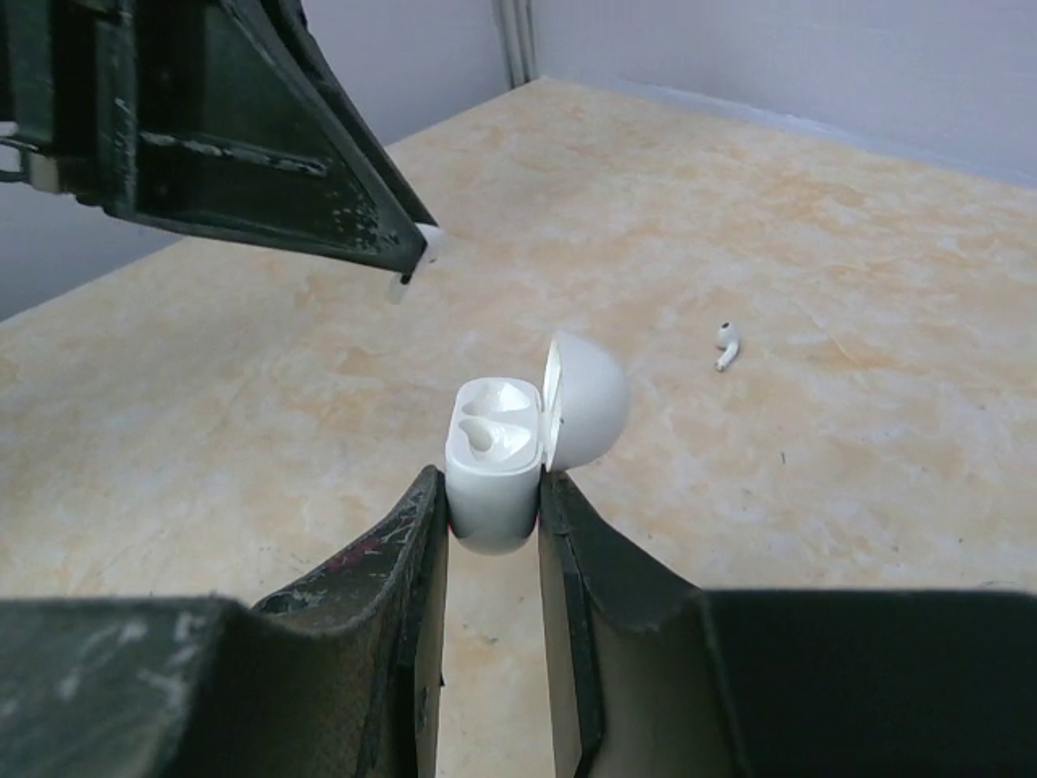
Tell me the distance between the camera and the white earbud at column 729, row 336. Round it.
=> about 39 cm
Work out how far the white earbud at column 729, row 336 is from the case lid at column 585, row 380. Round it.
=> about 29 cm
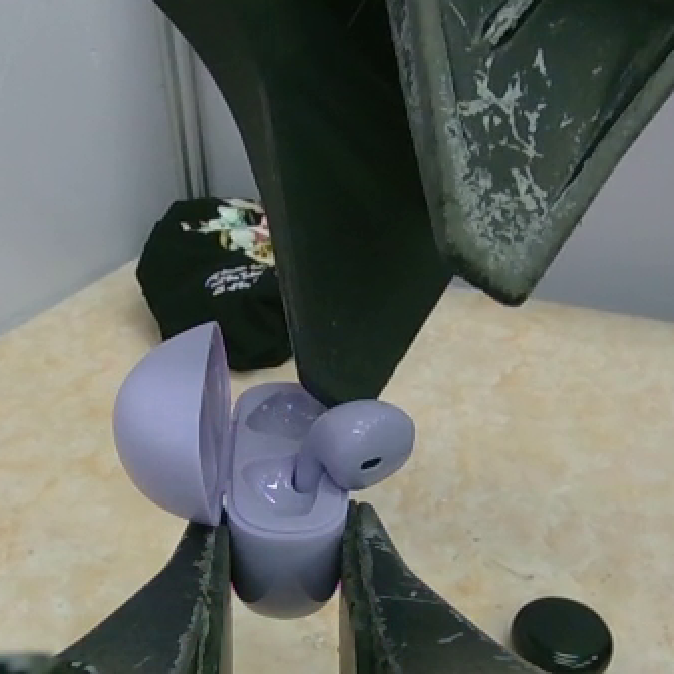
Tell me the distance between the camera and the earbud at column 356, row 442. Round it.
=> about 12 cm
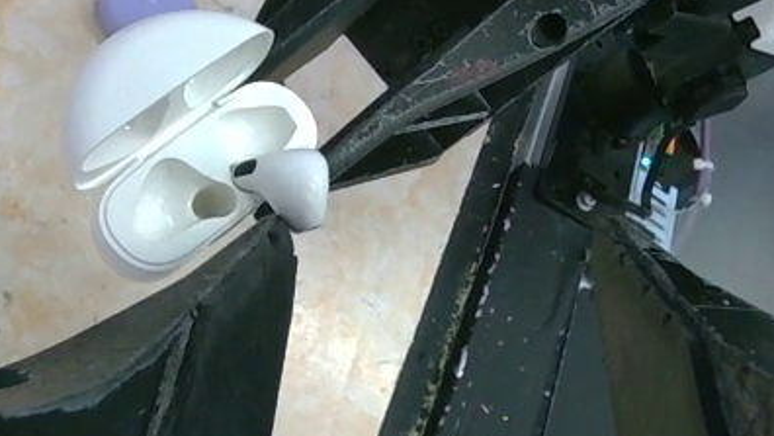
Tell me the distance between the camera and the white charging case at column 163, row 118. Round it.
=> about 14 cm
